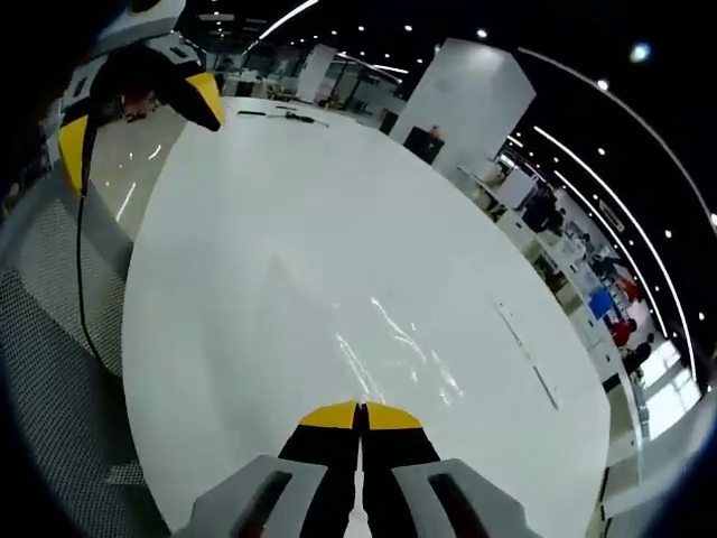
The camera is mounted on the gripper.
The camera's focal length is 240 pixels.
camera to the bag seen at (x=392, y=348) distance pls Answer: about 10.4 in
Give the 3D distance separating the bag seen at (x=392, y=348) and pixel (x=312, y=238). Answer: about 7.4 in
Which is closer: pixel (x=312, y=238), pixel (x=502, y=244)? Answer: pixel (x=312, y=238)
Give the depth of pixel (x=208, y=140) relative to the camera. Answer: about 16.7 in
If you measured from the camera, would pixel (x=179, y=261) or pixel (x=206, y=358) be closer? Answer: pixel (x=206, y=358)
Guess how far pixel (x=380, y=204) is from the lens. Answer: about 20.1 in
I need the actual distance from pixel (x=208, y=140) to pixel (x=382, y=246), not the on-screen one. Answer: about 20.2 in
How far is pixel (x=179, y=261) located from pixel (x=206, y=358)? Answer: about 4.8 in
